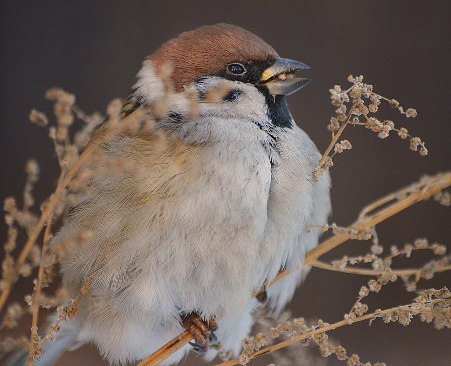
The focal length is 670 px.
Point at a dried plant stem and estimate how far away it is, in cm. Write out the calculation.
Location: (39, 287)
Endpoints: (28, 365), (50, 214)
Apparent size = √((50 − 28)² + (365 − 214)²) = 153 px
Physical size ≈ 2.9 cm
Depth = focal length × physical size ÷ apparent size = 670 × 2.9 ÷ 153 = 12.7 cm
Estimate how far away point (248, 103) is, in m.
0.160
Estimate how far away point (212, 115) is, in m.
0.158
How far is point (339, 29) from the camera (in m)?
0.179
